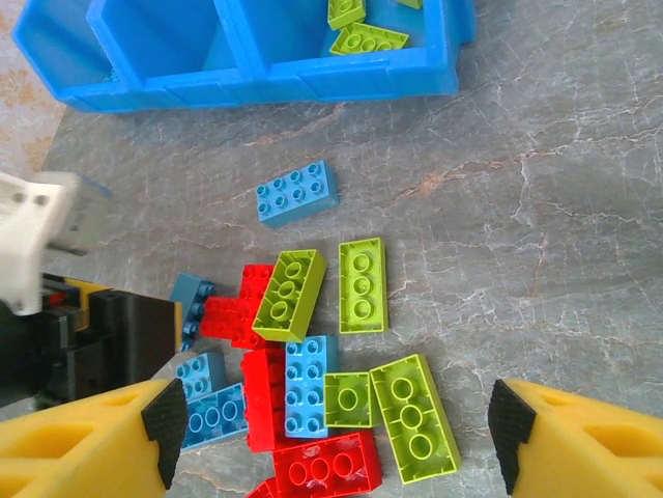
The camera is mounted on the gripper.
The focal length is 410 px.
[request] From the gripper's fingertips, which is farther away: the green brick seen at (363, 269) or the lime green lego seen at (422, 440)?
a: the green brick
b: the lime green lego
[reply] a: the green brick
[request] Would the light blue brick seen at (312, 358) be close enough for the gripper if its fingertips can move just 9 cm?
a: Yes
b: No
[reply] b: No
